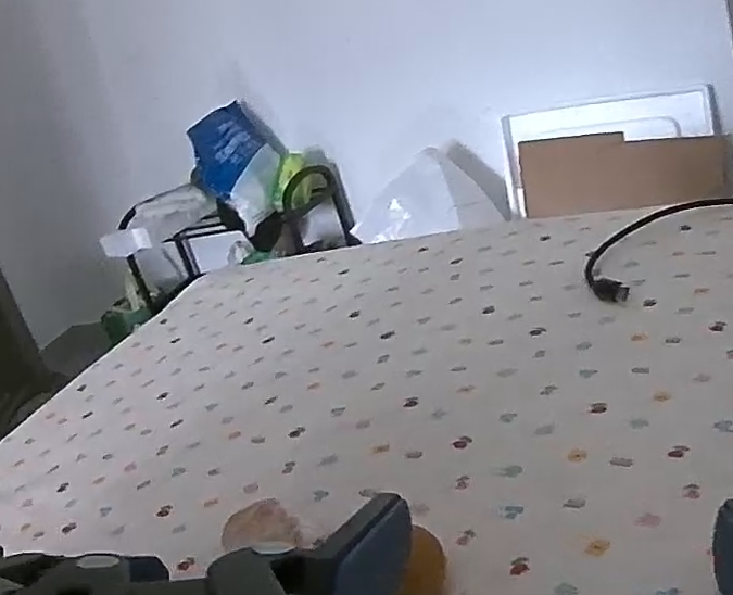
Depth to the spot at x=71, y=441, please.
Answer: 0.46 m.
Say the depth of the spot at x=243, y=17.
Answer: 1.95 m.
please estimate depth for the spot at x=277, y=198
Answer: 1.94 m.
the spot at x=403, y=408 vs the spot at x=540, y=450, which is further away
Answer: The spot at x=403, y=408.
